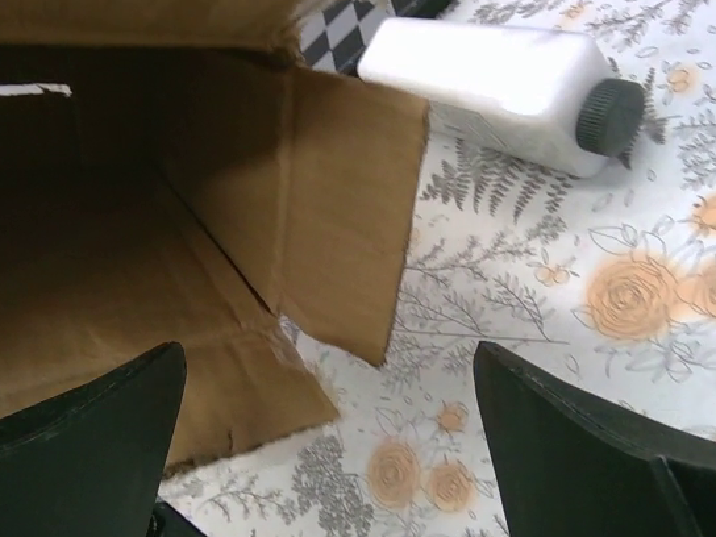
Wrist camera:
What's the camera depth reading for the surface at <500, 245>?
Around 32.4 cm.
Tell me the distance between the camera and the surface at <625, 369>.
Around 25.4 cm.
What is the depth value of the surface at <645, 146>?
Around 28.5 cm.
